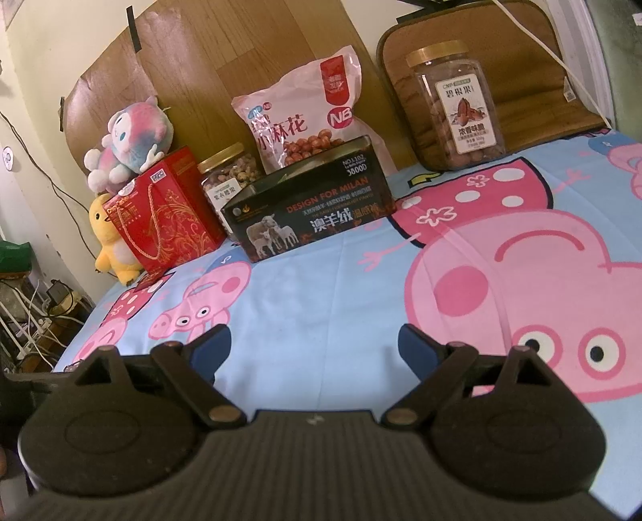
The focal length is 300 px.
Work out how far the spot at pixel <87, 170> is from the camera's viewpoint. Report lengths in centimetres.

about 61.9 cm

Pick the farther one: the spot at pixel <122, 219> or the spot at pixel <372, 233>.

the spot at pixel <122, 219>

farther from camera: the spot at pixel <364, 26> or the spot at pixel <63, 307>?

the spot at pixel <63, 307>

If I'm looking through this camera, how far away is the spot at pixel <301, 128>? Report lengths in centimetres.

about 45.1 cm

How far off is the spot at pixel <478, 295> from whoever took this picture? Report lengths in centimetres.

about 18.4 cm

